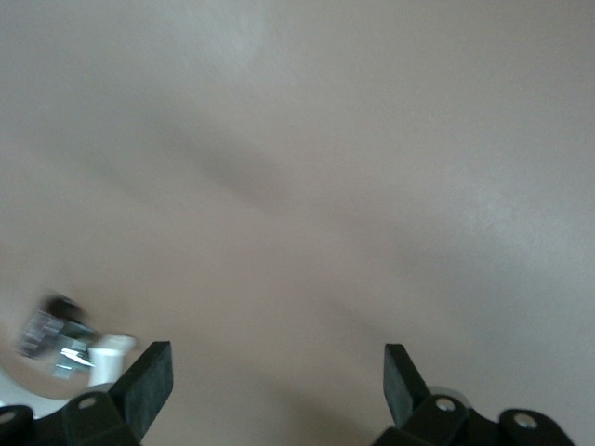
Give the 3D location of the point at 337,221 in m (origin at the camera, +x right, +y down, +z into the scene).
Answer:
(0.032, -0.005, 0.312)

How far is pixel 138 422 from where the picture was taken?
12.3cm

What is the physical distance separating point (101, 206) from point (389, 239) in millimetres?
264

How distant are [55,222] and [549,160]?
0.438 meters

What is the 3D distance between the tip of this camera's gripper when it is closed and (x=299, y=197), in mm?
171

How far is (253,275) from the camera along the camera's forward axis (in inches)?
13.12

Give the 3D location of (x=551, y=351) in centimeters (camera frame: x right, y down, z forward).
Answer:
(22.6, 11.2, 32.1)

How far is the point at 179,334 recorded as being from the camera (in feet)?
1.173

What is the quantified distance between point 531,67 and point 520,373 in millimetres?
263

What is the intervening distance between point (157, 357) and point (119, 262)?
241 mm

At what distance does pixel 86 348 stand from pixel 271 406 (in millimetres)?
197

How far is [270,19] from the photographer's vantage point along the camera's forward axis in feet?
0.912

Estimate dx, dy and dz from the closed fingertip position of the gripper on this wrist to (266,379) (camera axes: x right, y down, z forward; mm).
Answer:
(-24, 91, 196)

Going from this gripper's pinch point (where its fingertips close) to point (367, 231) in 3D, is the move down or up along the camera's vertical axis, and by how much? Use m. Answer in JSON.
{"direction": "up", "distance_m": 0.058}

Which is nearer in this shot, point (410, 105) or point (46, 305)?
point (410, 105)

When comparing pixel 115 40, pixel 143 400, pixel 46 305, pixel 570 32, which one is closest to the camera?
pixel 143 400

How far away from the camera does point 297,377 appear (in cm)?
35.5

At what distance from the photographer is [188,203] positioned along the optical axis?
12.71 inches

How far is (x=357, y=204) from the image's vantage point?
1.006ft

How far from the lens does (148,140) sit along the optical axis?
0.312 meters

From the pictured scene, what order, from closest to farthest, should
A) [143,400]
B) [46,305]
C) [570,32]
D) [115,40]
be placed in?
[143,400], [570,32], [115,40], [46,305]

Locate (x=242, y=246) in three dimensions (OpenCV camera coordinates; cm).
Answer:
(-5.3, 1.8, 32.8)

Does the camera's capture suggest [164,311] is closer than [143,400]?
No

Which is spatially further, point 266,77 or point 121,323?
point 121,323

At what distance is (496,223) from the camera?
298 mm

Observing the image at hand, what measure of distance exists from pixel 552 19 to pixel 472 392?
31.8cm

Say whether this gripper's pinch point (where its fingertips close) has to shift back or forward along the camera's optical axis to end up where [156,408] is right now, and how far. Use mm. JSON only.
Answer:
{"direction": "back", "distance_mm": 27}
